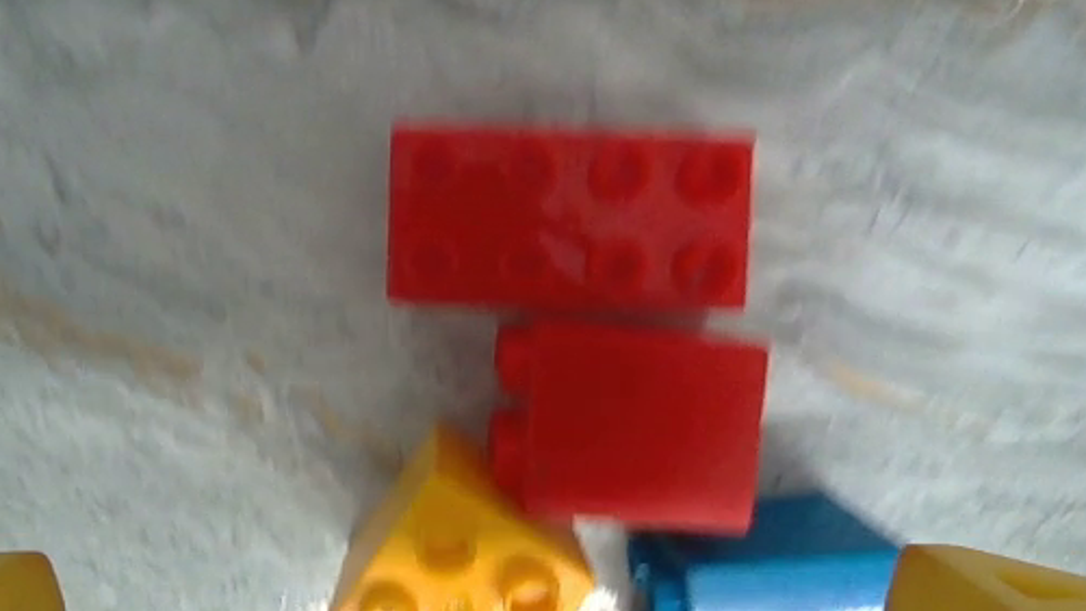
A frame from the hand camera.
Mirror the photo across its vertical centre line. From the orange-yellow square brick @ (458, 579), which way is the red block @ (631, 427) now, left or right?

Left

Scanning the photo bottom row first and moving up, which gets encountered earlier, the long red brick @ (573, 215) or the red block @ (631, 427)?

The red block

Which direction, left or right, is a sideways-moving arm going if it passes over the red block @ (631, 427) before the orange-yellow square brick @ (458, 579)?

Left

